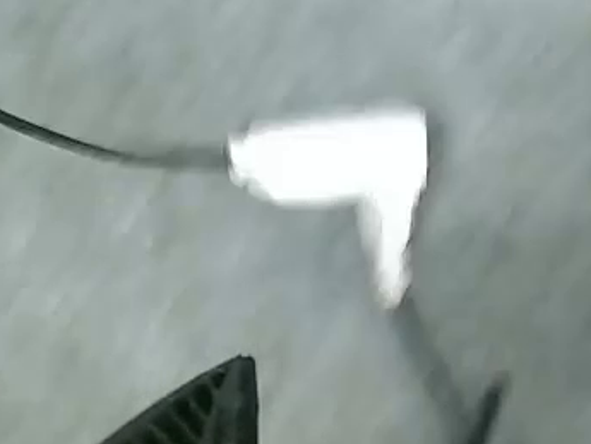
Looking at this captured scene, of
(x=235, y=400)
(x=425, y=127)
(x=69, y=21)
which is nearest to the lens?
(x=235, y=400)

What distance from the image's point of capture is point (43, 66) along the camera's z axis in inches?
9.04

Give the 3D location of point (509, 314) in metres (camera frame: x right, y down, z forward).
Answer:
(0.074, 0.032, 0.262)

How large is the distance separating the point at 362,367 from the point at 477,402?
0.144 ft

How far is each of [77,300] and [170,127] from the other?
0.059 meters

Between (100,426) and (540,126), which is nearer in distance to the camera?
(100,426)

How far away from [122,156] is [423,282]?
0.105m

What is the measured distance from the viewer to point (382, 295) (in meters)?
0.253

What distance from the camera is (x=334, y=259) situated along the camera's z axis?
9.81 inches

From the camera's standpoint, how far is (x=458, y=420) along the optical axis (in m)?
0.261

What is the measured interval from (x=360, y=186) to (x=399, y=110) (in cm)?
2.8

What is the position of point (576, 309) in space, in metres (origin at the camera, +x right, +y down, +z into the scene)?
(0.099, 0.031, 0.267)

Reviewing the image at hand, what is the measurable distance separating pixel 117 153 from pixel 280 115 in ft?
0.167

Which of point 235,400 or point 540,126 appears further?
point 540,126

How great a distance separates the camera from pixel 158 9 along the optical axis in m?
0.235

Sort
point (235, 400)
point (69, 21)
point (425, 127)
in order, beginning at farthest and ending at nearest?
1. point (425, 127)
2. point (69, 21)
3. point (235, 400)

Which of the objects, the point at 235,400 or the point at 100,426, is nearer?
the point at 235,400

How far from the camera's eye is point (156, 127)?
236mm

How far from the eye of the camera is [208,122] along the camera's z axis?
0.239 m

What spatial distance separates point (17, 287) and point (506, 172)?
0.523ft

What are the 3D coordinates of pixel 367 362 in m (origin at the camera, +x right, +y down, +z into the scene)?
(0.024, 0.047, 0.254)

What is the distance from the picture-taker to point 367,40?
0.247 meters

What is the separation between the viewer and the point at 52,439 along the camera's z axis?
0.777 feet
